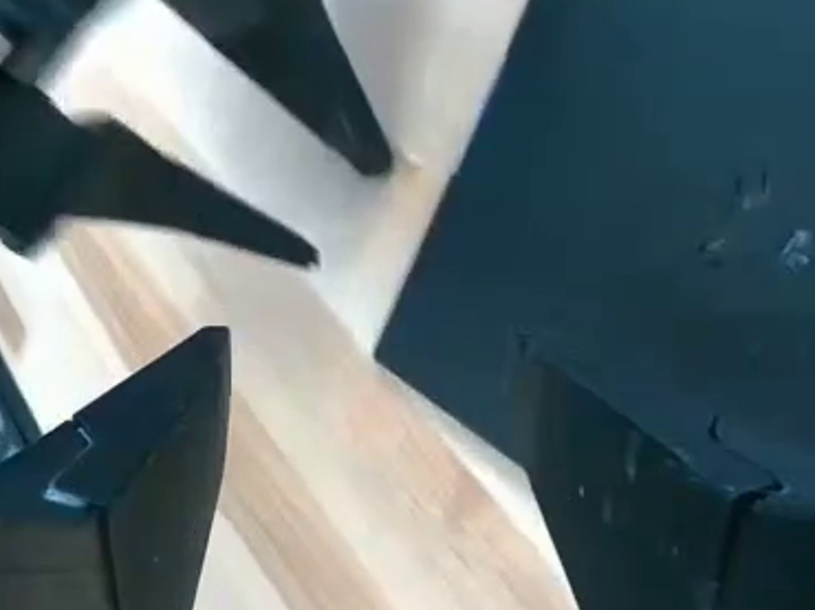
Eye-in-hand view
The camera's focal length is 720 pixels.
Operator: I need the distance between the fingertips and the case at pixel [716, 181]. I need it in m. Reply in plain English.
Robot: Around 0.079 m, I'd say.
